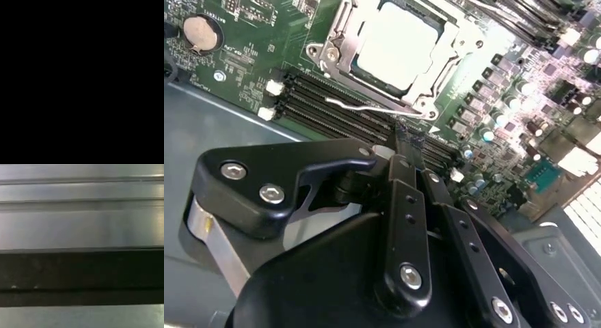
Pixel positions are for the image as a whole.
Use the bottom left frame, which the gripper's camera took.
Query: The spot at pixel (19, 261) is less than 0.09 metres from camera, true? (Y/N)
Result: Y
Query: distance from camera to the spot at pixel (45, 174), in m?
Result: Approx. 0.238 metres
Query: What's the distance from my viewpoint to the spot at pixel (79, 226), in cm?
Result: Approx. 24.5 centimetres
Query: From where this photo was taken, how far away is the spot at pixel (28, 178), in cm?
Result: Approx. 23.7 centimetres
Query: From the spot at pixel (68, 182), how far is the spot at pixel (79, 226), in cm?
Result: Approx. 3.8 centimetres
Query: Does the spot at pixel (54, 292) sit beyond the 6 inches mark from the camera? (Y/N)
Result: N
